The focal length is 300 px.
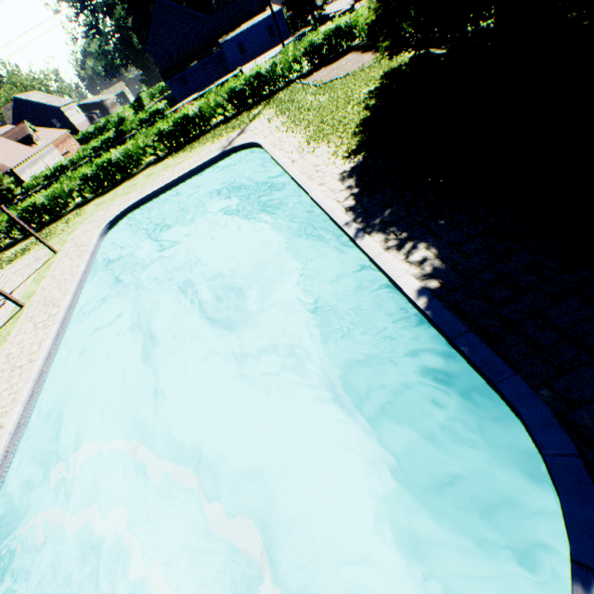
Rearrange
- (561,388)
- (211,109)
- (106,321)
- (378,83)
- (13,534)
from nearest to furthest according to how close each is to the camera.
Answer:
(561,388)
(13,534)
(106,321)
(378,83)
(211,109)

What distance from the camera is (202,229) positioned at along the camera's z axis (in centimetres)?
1841

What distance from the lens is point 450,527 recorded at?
4.70 m

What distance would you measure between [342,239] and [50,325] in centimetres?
1063

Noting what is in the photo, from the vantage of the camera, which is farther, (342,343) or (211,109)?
(211,109)

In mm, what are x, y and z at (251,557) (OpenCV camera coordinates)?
(-796, 4605, 5254)

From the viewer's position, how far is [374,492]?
213 inches

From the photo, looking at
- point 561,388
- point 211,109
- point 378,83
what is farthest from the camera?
point 211,109

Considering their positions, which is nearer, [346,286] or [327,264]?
[346,286]

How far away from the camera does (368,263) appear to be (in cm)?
712

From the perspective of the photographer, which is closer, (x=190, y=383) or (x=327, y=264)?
(x=190, y=383)

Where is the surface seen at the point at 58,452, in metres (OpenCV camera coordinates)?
(-6.62, 4.31, 8.23)

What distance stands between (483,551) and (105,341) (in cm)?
1330

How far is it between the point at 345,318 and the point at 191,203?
13890 millimetres

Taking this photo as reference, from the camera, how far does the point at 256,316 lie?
10.3 meters

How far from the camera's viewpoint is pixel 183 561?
5.61m

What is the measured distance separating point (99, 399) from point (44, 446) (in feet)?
8.19

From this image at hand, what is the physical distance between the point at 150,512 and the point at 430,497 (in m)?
5.80

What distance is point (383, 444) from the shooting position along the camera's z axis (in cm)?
591

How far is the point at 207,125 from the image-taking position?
22.5 metres

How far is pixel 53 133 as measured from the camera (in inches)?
2025

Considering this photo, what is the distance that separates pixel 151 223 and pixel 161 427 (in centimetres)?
1354

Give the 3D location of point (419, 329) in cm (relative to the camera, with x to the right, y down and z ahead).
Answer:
(251, 68, 610)
